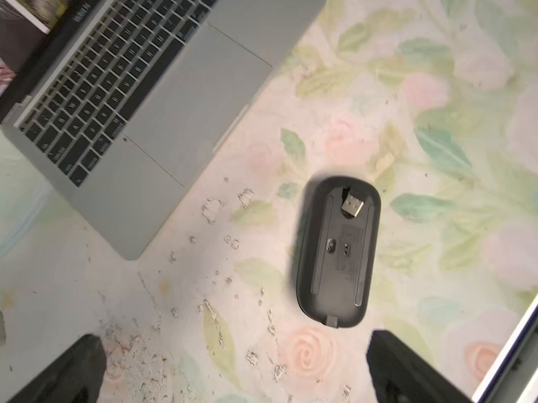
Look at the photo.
The remaining forward travel before the fingers are even with the silver-grey laptop at x=191, y=106 is 0.218m.
Measured from the fingertips, the black mouse at x=338, y=252 is 0.153m away.
To reach the silver-grey laptop at x=191, y=106, the hand has to go left.
The lateral shift required before the jaws line up with the wireless mouse receiver at x=352, y=205 is 0.095m to the right.
Along the gripper's pointing direction, the wireless mouse receiver at x=352, y=205 lies ahead of the fingertips by 0.131m.
